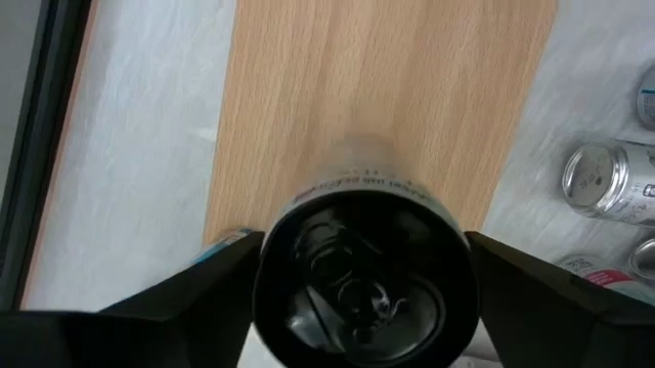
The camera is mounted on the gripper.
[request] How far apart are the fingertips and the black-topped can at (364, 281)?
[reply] About 31 mm
